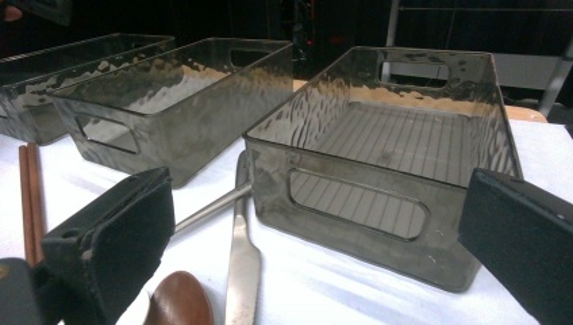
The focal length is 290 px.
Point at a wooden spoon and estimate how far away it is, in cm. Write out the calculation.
Location: (180, 306)
Edge pixels: (152, 297), (207, 297)
Span in the image = 207 − 152 = 55 px
Physical span ≈ 3.1 cm
Depth = focal length × physical span / span in the image = 290 × 3.1 / 55 = 16.3 cm
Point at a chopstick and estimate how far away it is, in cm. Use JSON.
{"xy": [30, 186], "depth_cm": 28.3}
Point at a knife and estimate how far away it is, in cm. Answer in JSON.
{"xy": [241, 285], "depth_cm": 18.3}
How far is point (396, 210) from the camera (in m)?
0.23
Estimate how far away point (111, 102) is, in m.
0.35
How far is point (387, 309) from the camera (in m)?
0.17
